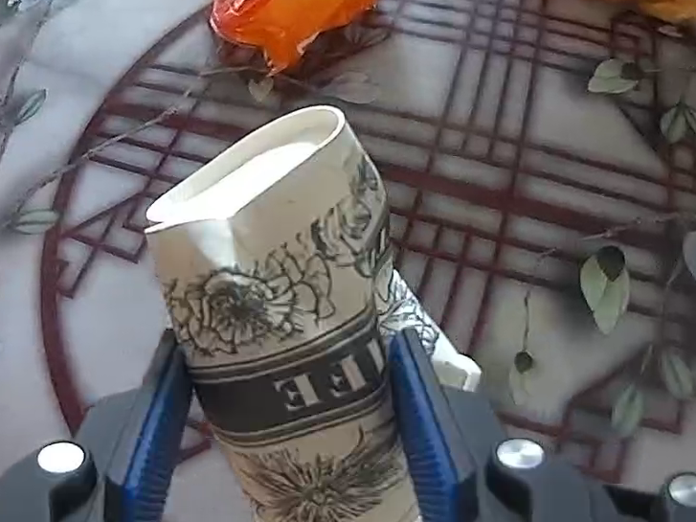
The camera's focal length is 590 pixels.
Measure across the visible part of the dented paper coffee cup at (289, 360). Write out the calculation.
Actual size ≈ 3.9 cm
Edges: (193, 388), (384, 334)
Size in the image = √((384 − 193)² + (388 − 334)²) = 198 px
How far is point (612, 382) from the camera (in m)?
0.215
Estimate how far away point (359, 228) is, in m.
0.113
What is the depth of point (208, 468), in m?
0.223
